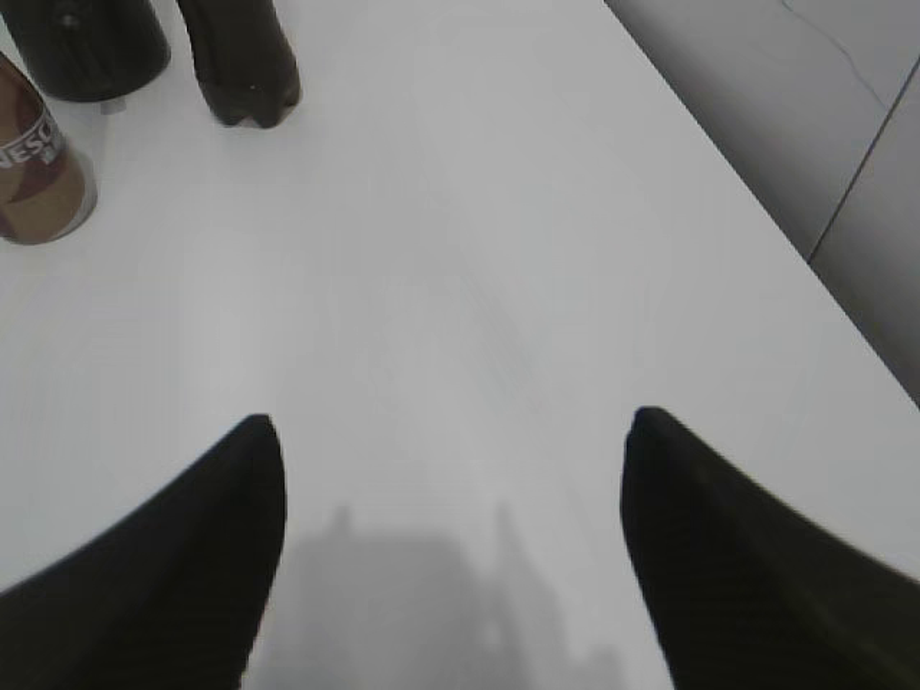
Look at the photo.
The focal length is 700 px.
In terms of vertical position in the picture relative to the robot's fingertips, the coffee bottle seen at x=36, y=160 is further up.
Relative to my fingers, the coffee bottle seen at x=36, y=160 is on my left.
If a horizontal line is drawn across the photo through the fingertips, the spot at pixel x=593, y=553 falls below it.
